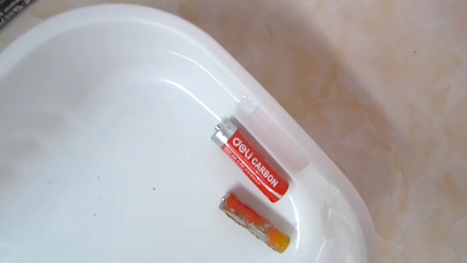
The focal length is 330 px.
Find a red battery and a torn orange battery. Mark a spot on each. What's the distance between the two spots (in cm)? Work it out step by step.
Red battery: pixel (237, 146), depth: about 17.9 cm
Torn orange battery: pixel (234, 208), depth: about 18.0 cm
Gap in the image plane: about 3.1 cm
Depth gap = 18.0 - 17.9 = 0.1 cm
Distance = sqrt(gap in the image plane^2 + depth gap^2) = sqrt(3.1^2 + 0.1^2) = 3.1 cm
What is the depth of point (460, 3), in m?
0.226
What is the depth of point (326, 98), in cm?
20.3
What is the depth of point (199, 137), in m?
0.183
